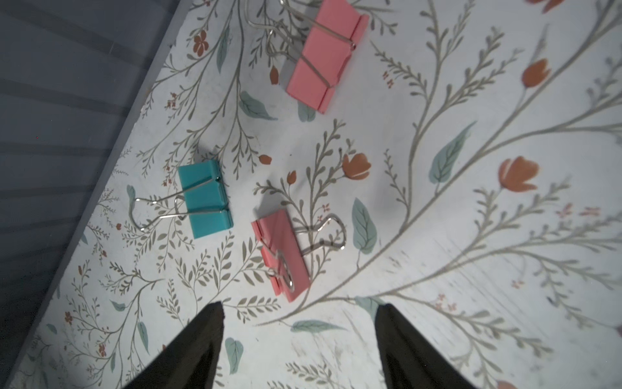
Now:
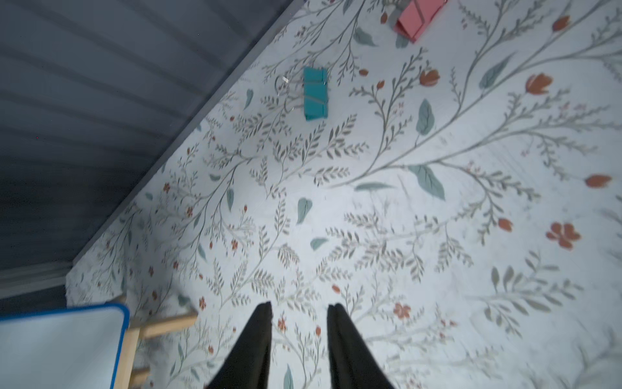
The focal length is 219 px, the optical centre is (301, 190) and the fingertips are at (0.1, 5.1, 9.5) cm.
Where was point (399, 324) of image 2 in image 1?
out of view
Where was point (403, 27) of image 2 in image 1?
[299, 98]
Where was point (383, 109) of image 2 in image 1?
[303, 214]
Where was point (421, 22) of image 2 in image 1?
[324, 85]
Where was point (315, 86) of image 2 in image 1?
[201, 191]
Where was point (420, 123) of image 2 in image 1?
[358, 235]
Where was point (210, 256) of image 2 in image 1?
out of view
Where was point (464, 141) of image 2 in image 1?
[424, 264]
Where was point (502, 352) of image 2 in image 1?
out of view
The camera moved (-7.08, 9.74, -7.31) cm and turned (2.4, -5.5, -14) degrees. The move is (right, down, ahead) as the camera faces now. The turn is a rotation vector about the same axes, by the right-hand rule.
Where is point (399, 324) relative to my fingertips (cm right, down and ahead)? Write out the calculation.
In image 1: out of view, so can't triangulate
Depth by eye ≈ 20.1 cm
Right of the camera ≈ 9.0 cm
Down from the camera ≈ 11.5 cm
Offset = (right, down, depth) - fingertips = (9.0, 11.5, 20.1) - (0.1, 5.1, 9.5) = (8.9, 6.4, 10.6) cm
If I closed now, would that point be between the fingertips? no
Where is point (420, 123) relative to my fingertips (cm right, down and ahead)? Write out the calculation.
In image 1: (358, 235)
Lens distortion: small
Corrected for the turn = (358, 235) rotated by (-2.4, 5.5, 14) degrees = (367, 262)
Disparity in y = 262 - 123 = 139 px
Pixels from centre = 262 - 190 = 72 px
Depth = (focal length × move down - pixels from centre × move ahead) / disparity = (219 × 9.74 - 72 × (-7.31)) / 139 = (2133.06 - (-526.32)) / 139 = 2659.38 / 139 = 19.1 cm
Right of the camera ≈ 10.4 cm
Down from the camera ≈ -5.5 cm
Offset = (right, down, depth) - fingertips = (10.4, -5.5, 19.1) - (0.1, 5.1, 9.5) = (10.3, -10.6, 9.6) cm
If I closed now, would that point be between the fingertips? no
